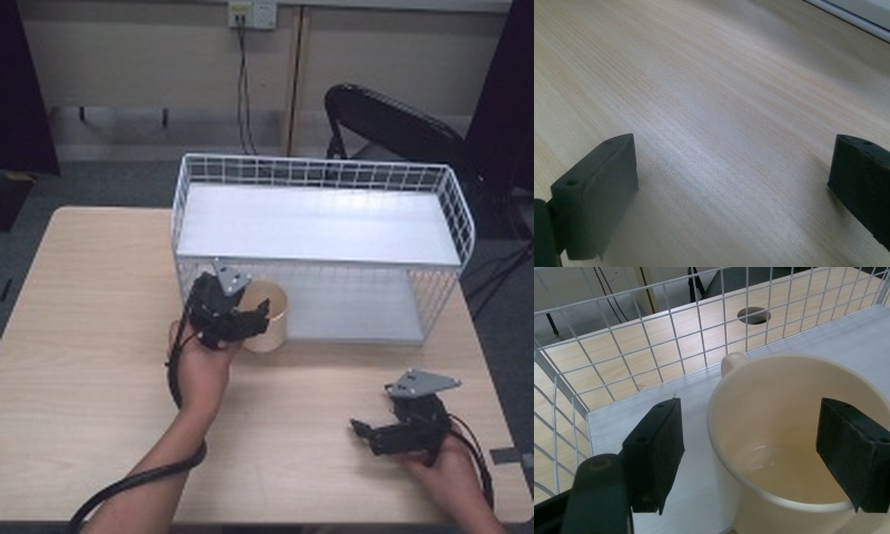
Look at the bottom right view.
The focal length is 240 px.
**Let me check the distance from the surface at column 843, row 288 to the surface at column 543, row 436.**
about 47 cm

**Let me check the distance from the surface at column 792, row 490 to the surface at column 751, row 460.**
about 4 cm

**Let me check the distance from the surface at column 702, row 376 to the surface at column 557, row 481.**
about 16 cm

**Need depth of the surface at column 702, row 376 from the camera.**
about 26 cm

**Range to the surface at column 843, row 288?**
about 39 cm

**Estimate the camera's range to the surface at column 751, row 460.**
about 18 cm

